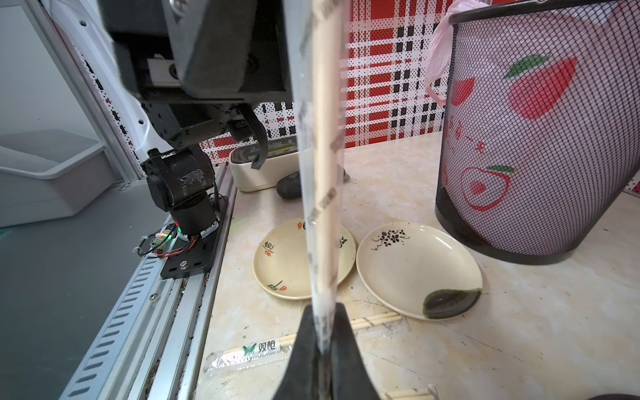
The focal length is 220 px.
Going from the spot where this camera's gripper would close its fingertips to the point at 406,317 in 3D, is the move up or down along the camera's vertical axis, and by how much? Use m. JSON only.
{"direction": "down", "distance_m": 0.079}

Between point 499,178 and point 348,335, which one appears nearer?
point 348,335

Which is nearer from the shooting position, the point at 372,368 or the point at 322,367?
the point at 322,367

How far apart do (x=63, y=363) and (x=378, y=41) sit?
81.6 cm

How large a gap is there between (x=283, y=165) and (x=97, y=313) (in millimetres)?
365

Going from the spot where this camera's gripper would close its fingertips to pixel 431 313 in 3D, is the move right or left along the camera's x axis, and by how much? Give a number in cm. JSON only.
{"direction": "right", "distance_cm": 11.9}

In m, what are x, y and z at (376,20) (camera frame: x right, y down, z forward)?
(0.144, -0.437, 0.595)

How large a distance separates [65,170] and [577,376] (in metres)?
0.84

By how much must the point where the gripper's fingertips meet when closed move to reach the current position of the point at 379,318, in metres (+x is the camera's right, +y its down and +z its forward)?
(0.065, 0.080, 0.162)

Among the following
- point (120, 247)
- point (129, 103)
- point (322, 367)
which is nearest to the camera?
point (322, 367)

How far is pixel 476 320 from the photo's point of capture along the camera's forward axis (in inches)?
9.84

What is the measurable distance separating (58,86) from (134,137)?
0.47m

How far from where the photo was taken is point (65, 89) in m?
0.54

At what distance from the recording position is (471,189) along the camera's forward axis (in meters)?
0.30

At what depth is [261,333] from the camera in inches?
10.11

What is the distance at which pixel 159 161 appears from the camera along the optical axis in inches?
12.19

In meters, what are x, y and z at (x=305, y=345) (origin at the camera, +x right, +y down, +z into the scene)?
(-0.006, 0.046, 0.074)

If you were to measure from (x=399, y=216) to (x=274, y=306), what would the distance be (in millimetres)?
254

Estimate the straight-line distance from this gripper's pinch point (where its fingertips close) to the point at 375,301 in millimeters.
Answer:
205

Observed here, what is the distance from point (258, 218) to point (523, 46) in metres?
0.42

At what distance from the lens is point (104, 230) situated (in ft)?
1.47

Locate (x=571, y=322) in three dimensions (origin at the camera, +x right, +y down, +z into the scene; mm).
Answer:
(266, 126, 238)

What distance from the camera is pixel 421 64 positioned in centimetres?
67.5

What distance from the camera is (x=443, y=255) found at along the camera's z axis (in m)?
0.32

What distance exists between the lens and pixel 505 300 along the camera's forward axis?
0.27m

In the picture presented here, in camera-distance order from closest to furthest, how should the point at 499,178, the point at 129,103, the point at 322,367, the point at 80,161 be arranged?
the point at 322,367 → the point at 499,178 → the point at 129,103 → the point at 80,161

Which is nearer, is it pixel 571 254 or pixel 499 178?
pixel 499 178
